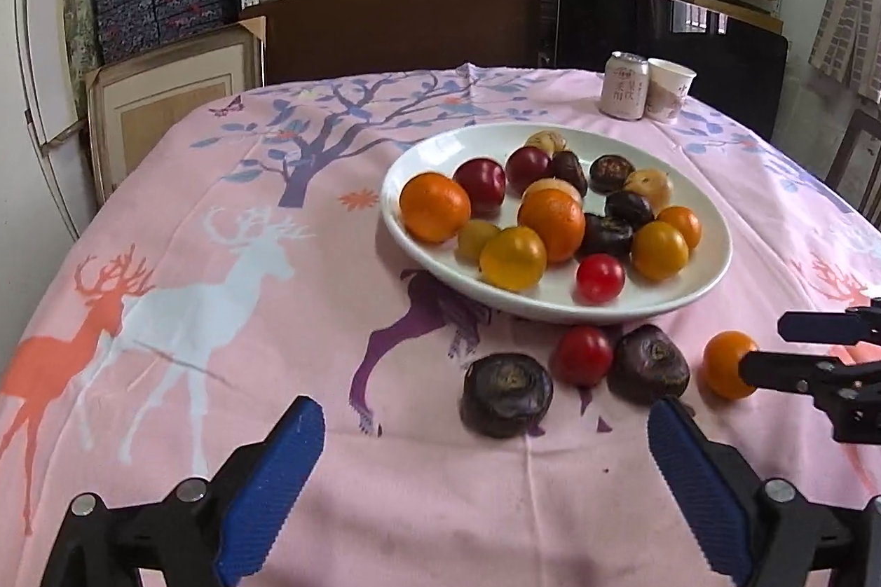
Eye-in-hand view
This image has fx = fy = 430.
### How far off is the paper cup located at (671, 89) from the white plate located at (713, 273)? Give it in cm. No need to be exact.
40 centimetres

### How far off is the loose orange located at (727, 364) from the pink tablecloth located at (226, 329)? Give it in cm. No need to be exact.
28 centimetres

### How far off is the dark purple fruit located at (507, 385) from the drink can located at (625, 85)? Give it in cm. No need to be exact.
50 centimetres

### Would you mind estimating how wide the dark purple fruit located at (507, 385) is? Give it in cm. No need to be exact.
4 centimetres

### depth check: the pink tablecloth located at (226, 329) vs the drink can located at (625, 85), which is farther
The drink can

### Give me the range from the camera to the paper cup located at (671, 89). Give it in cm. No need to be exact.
53 centimetres

